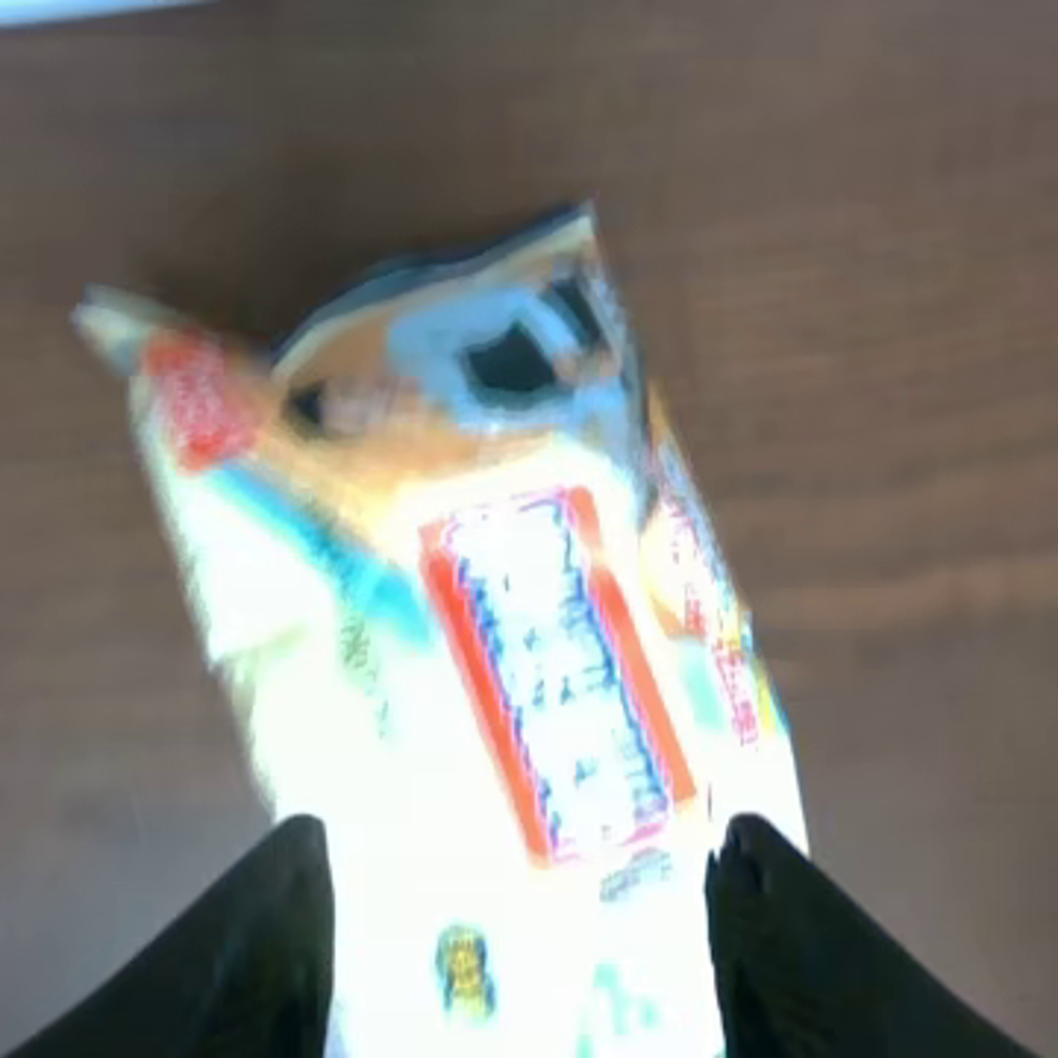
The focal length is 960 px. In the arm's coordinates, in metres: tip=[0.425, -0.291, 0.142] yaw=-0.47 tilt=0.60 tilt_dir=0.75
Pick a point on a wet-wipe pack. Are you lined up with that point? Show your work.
Wet-wipe pack: at (468, 606)
Going straight down, the gripper lands at: (392, 743)
Gap right in the picture ~ 0.015 m
Gap up in the picture ~ 0.028 m
Picture right, in the arm's axes = (cos(yaw), sin(yaw)) = (cos(-0.47), sin(-0.47)) = (0.892, -0.453)
Picture up, in the arm's axes = (-sin(yaw), cos(yaw)) = (0.453, 0.892)
Move = gap right * picture right + gap up * picture up = 0.015 * (0.892, -0.453) + 0.028 * (0.453, 0.892) = (0.026, 0.018) m
New position = tip + move = (0.425, -0.291) + (0.026, 0.018) = (0.451, -0.273) m
Distance to move = sqrt(0.026**2 + 0.018**2) = 0.032 m
Lined up (within 0.02 m)? 0.032 >= 0.02, so no
